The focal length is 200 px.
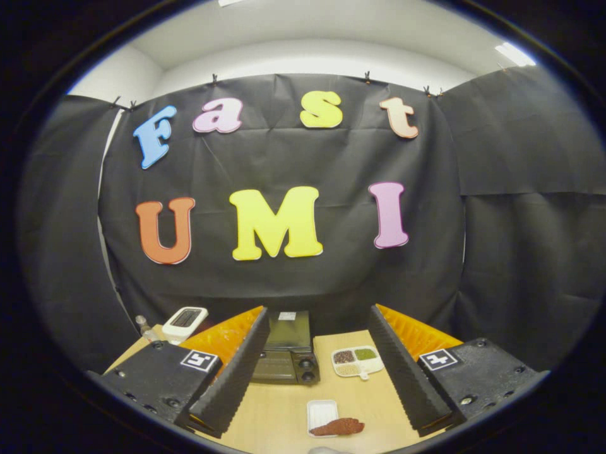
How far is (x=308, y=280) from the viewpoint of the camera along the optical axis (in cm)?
77.9

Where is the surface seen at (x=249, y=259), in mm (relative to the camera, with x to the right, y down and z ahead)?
(-216, 146, 779)

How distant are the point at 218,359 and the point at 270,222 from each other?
0.73 meters

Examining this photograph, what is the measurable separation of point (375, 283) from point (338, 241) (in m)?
0.26

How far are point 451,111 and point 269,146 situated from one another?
1017mm

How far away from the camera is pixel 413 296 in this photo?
2.567 ft

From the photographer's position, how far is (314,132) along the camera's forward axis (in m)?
0.79

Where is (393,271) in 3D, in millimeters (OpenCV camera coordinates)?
(382, 218, 785)

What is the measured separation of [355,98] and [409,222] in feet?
2.45

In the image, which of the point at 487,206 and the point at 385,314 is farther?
the point at 487,206

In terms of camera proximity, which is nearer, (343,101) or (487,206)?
(487,206)

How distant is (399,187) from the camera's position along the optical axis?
77.5 cm

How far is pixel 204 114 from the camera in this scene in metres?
0.74

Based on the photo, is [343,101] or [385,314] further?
[343,101]

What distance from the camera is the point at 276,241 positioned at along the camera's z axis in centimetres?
79.0

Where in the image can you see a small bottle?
(143,326)

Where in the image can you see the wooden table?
(273,413)

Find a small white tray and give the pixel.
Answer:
(321, 413)

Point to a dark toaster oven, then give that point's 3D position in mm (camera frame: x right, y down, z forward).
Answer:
[288,352], at (-42, 332, 382)

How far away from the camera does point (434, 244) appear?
78.2cm

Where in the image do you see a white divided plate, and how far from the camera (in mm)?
(357, 361), 499 mm

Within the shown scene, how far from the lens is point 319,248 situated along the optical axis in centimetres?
79.0
